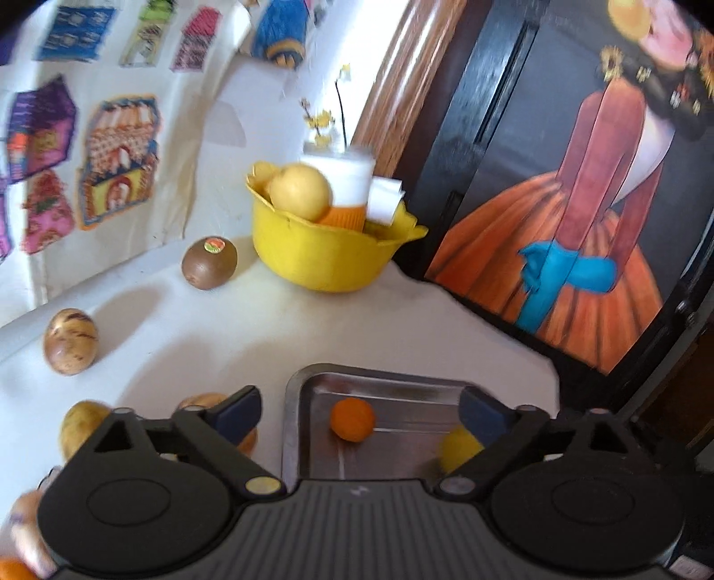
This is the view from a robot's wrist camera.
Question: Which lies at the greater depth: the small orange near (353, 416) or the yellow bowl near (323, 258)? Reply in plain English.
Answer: Given the small orange near (353, 416) and the yellow bowl near (323, 258), the farther one from the lens is the yellow bowl.

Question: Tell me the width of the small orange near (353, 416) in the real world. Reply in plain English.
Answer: For the small orange near (353, 416), the width is 3.2 centimetres.

